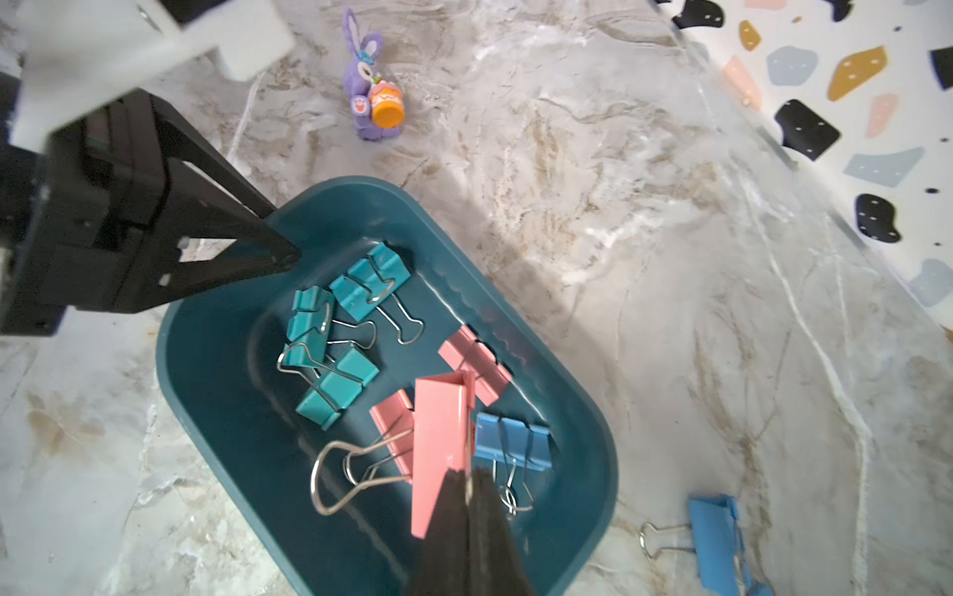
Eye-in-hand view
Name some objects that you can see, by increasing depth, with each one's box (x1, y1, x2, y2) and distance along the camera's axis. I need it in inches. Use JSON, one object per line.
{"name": "dark teal plastic bin", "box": [157, 177, 617, 595], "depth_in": 8.1}
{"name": "blue binder clip", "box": [639, 495, 773, 596], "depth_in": 8.6}
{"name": "blue binder clip", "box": [277, 342, 379, 430], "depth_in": 8.8}
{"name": "blue binder clip", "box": [475, 412, 552, 471], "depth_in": 9.0}
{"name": "blue binder clip", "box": [284, 286, 377, 367], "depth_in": 9.0}
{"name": "blue binder clip", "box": [330, 242, 424, 345], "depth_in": 9.2}
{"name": "purple bunny figurine", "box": [341, 8, 400, 140], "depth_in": 10.0}

